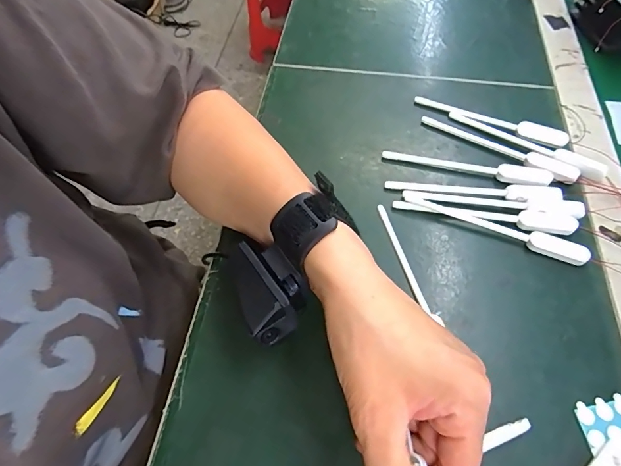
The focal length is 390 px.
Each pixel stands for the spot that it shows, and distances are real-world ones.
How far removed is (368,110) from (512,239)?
0.614 ft

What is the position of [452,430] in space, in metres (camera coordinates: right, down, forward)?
(0.067, 0.093, 0.178)

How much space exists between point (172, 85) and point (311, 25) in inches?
10.04

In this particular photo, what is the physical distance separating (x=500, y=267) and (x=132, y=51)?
29.4 centimetres

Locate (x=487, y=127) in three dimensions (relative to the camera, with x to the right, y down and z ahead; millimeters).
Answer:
(168, -100, 356)

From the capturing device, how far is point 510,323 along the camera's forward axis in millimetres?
267

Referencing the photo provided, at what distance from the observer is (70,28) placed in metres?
0.216

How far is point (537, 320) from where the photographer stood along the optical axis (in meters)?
0.266

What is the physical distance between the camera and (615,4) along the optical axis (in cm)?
38.2

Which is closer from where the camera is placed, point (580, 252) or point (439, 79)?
point (580, 252)

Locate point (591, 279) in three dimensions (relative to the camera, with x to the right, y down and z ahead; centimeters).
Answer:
(21.3, 3.5, 27.9)

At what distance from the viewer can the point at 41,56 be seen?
19.9 cm

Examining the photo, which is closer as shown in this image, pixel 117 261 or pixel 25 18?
pixel 25 18

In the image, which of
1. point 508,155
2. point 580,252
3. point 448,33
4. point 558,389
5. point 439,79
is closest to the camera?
point 558,389

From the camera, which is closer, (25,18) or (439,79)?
(25,18)

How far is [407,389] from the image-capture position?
0.595 ft

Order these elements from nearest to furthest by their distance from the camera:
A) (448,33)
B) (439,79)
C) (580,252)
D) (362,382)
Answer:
(362,382) → (580,252) → (439,79) → (448,33)

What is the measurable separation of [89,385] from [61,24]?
0.665 ft

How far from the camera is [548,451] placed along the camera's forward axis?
0.224 metres

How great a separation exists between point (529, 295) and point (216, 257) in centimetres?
23.6

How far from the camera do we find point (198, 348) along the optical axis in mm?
275

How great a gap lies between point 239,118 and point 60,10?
11.9 cm

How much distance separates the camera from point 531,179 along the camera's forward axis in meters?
0.316
